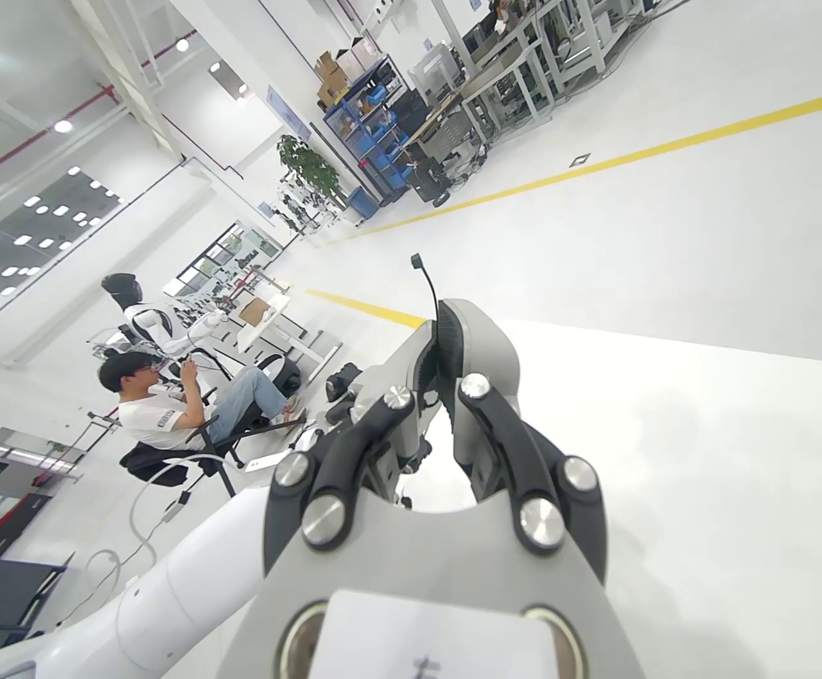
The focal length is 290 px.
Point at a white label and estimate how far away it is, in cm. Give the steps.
Location: (372, 635)
Edges: (321, 634), (551, 634)
Apparent size = 551 - 321 = 230 px
Real size ~ 3.6 cm
Distance from the camera = focal length * real size / apparent size = 290 * 3.6 / 230 = 4.5 cm
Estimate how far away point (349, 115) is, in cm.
436.9
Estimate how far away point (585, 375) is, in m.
0.431
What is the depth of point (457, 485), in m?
0.434
